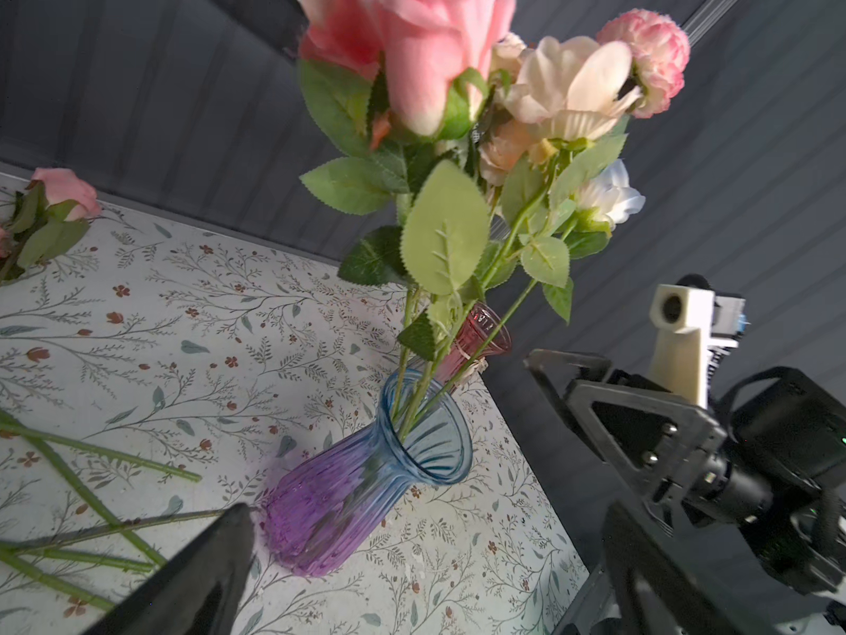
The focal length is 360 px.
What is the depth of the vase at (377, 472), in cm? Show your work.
Real size ~ 22.8 cm
Endpoints: (281, 563), (454, 401)
Size in the image = sqrt((454 - 281)**2 + (563 - 401)**2) = 237 px
Depth = focal length * real size / size in the image = 360 * 22.8 / 237 = 34.6 cm
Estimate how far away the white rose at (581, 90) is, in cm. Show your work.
Real size ~ 6.5 cm
Endpoints: (536, 49), (616, 122)
Size in the image = sqrt((616 - 536)**2 + (122 - 49)**2) = 108 px
Depth = focal length * real size / size in the image = 360 * 6.5 / 108 = 21.7 cm
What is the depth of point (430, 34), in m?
0.13
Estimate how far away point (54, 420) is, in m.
0.31
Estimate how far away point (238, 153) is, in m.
0.55
